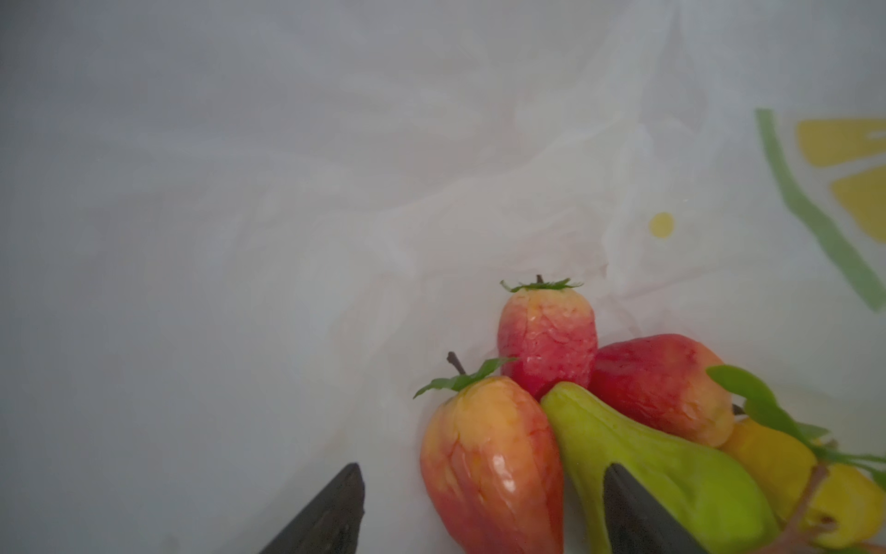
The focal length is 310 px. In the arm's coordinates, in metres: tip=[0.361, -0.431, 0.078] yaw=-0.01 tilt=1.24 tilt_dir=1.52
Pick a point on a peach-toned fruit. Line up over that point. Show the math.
Peach-toned fruit: pixel (489, 465)
Where the gripper would land: (458, 517)
Offset right in the image: about 0.010 m
Offset up in the image: about 0.011 m
Image right, in the arm's axes = (cos(yaw), sin(yaw)) = (cos(-0.01), sin(-0.01)) = (1.000, -0.010)
Image up, in the arm's axes = (-sin(yaw), cos(yaw)) = (0.010, 1.000)
Move = offset right * image right + offset up * image up = 0.010 * (1.000, -0.010) + 0.011 * (0.010, 1.000) = (0.010, 0.011) m
Target = tip + move = (0.361, -0.431) + (0.010, 0.011) = (0.371, -0.420) m
Distance to move = sqrt(0.010^2 + 0.011^2) = 0.015 m
Lined up before the move (within 0.02 m)? 0.015 < 0.02, so yes
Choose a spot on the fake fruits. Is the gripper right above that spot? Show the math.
Fake fruits: pixel (656, 383)
Where the gripper would land: (458, 517)
Offset right in the image: about 0.096 m
Offset up in the image: about 0.051 m
Image right, in the arm's axes = (cos(yaw), sin(yaw)) = (cos(-0.01), sin(-0.01)) = (1.000, -0.010)
Image up, in the arm's axes = (-sin(yaw), cos(yaw)) = (0.010, 1.000)
Move = offset right * image right + offset up * image up = 0.096 * (1.000, -0.010) + 0.051 * (0.010, 1.000) = (0.097, 0.050) m
Target = tip + move = (0.361, -0.431) + (0.097, 0.050) = (0.458, -0.381) m
Distance to move = sqrt(0.097^2 + 0.050^2) = 0.109 m
Lined up (within 0.02 m)? 0.109 >= 0.02, so no
